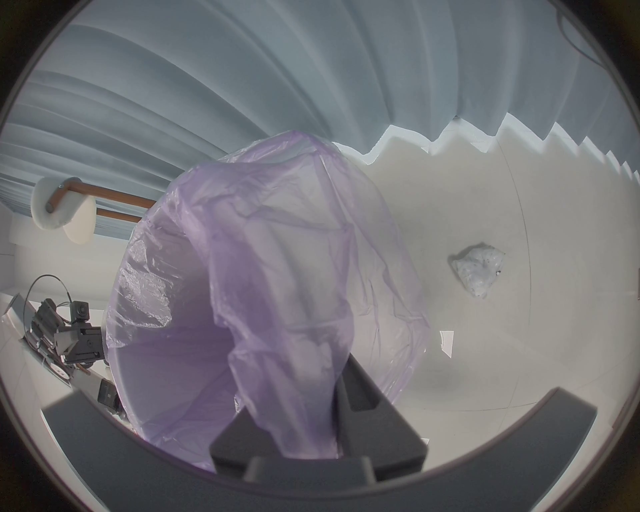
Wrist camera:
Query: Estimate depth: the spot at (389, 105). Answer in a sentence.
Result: The spot at (389, 105) sits 366 millimeters from the camera.
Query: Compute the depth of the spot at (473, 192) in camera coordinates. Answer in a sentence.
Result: In this image, the depth of the spot at (473, 192) is roughly 338 millimeters.
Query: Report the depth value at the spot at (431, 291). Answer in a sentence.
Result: The spot at (431, 291) is at a depth of 369 millimeters.
